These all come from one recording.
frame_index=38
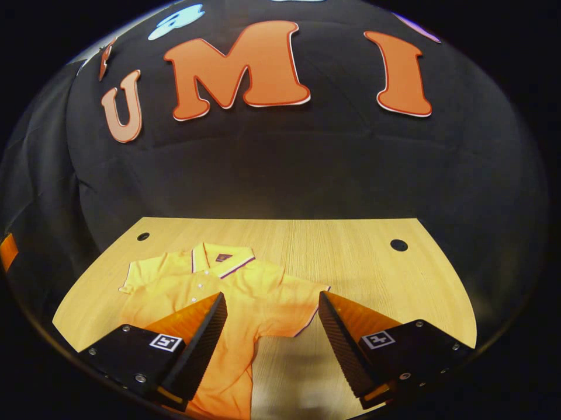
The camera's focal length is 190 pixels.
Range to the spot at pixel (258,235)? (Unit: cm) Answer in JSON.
{"result_cm": 51.1}
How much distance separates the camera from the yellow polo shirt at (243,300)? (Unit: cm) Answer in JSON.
{"result_cm": 30.5}
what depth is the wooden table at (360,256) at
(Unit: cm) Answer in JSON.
{"result_cm": 40.2}
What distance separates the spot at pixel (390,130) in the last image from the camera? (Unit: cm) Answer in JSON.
{"result_cm": 37.0}
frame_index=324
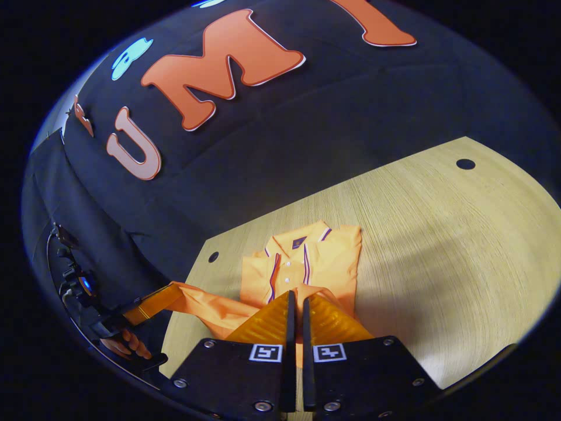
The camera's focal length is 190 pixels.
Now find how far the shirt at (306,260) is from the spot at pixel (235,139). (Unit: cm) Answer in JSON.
{"result_cm": 37.0}
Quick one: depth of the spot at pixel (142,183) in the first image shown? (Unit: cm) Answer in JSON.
{"result_cm": 54.1}
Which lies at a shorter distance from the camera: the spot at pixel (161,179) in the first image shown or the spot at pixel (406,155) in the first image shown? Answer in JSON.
{"result": "spot at pixel (406,155) in the first image shown"}
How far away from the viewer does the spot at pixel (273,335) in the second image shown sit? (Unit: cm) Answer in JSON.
{"result_cm": 7.9}
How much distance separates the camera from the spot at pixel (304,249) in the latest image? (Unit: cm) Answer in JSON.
{"result_cm": 36.7}
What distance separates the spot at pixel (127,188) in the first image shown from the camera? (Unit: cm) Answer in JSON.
{"result_cm": 56.4}
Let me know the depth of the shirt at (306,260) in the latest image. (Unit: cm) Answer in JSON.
{"result_cm": 34.4}
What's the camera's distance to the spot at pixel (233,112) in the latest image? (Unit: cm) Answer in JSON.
{"result_cm": 38.7}
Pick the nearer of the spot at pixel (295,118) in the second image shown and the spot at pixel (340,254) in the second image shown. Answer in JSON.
{"result": "spot at pixel (340,254) in the second image shown"}
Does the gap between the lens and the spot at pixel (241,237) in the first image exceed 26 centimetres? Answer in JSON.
{"result": true}
